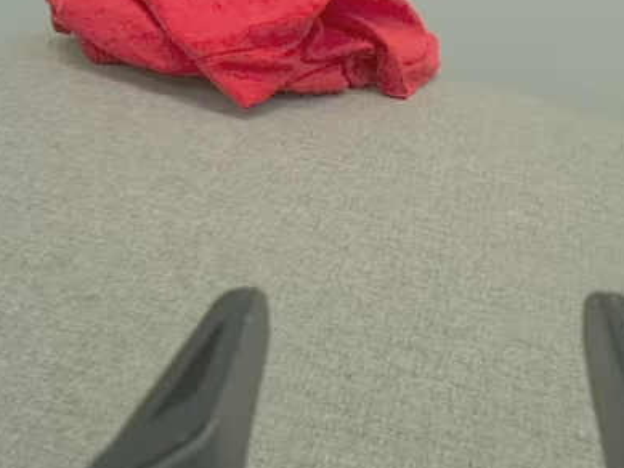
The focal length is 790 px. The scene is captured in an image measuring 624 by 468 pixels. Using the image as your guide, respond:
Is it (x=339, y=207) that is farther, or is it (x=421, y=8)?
(x=421, y=8)

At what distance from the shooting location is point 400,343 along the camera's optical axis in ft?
0.85

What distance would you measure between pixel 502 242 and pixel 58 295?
0.553 feet

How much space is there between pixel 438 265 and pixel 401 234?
0.02m

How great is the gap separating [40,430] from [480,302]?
15.1 centimetres

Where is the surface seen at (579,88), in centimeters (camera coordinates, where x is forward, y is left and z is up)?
(76.0, -26.6, 14.5)

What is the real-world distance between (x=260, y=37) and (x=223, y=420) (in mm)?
309

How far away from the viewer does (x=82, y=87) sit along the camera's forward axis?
0.40 metres

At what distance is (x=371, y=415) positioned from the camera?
0.23 meters

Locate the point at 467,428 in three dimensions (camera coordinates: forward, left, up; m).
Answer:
(0.233, -0.047, -0.059)

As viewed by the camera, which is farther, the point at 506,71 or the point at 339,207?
the point at 506,71

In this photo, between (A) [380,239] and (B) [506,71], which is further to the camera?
(B) [506,71]

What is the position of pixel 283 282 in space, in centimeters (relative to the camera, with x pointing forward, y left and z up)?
(28.1, 1.0, -1.7)

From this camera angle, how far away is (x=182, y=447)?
8.0 cm

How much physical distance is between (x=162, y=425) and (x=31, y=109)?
0.32 metres

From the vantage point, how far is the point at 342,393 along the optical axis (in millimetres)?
241

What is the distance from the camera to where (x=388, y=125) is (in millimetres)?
394

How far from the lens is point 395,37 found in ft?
1.41

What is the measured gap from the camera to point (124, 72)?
1.372 ft

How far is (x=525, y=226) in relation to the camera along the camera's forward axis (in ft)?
1.07

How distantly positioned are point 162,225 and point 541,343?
0.483ft
